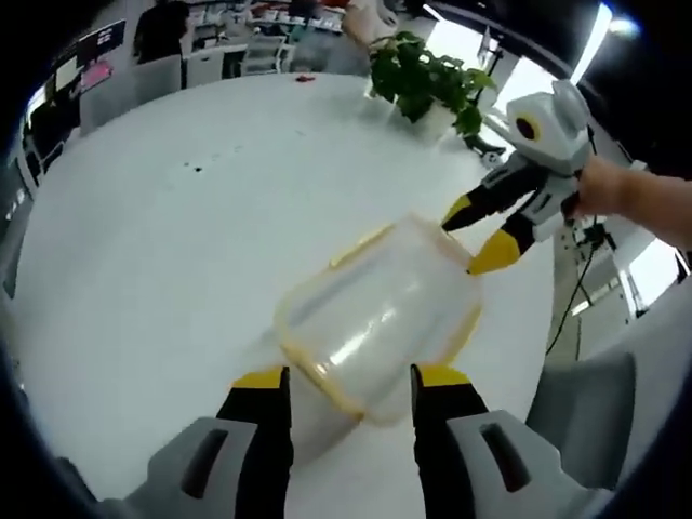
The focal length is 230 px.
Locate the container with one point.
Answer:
[377, 314]

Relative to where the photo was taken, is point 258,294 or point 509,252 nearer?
point 509,252

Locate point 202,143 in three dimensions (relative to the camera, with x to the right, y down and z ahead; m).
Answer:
(-0.267, -0.210, 0.306)

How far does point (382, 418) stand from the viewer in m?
0.168

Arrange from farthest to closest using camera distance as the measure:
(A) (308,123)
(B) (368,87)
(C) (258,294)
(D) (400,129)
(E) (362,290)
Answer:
(B) (368,87) → (D) (400,129) → (A) (308,123) → (E) (362,290) → (C) (258,294)

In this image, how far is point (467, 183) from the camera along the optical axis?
47.7 cm

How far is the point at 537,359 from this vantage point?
24.9 cm

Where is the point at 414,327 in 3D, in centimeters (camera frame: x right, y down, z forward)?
(6.6, 7.0, 22.9)

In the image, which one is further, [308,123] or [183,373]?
[308,123]

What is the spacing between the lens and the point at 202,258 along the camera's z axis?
8.00 inches

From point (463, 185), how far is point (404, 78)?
31.5 cm

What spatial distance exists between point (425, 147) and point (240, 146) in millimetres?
435

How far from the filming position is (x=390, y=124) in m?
0.546

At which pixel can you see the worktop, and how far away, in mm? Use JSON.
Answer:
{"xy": [184, 238], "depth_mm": 207}

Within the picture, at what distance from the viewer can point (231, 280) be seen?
0.662 ft

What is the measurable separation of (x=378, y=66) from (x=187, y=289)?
607 millimetres

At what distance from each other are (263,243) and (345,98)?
620 mm

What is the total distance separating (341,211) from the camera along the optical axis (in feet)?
0.967

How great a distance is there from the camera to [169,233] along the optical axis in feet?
0.669
